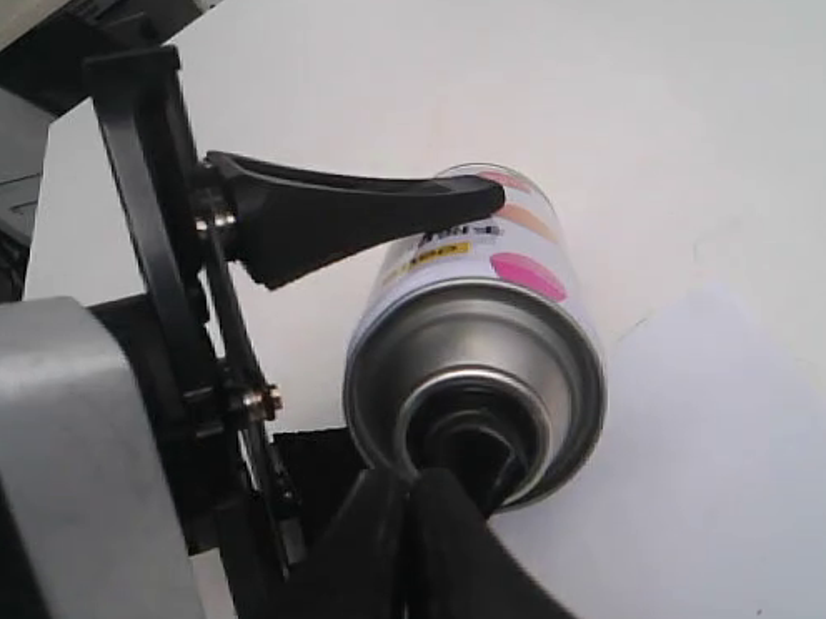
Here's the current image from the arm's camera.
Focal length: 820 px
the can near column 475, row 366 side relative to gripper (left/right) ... right
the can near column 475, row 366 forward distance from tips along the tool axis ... 2.1 in
